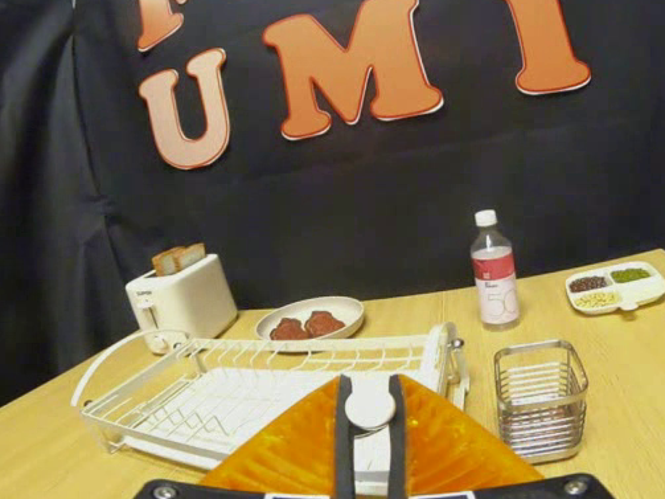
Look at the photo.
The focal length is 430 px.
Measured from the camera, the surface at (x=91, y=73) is 100.9 centimetres away.
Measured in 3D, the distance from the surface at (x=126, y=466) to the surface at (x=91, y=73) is 113.5 centimetres.
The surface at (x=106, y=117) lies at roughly 102.5 centimetres from the camera.
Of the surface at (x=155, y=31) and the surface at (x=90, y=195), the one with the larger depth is the surface at (x=90, y=195).
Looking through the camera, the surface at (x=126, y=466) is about 42.3 centimetres away.
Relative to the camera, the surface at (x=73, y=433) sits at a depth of 50.5 centimetres.
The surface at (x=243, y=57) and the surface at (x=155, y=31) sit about 30.6 centimetres from each other.
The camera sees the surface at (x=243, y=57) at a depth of 86.3 centimetres.
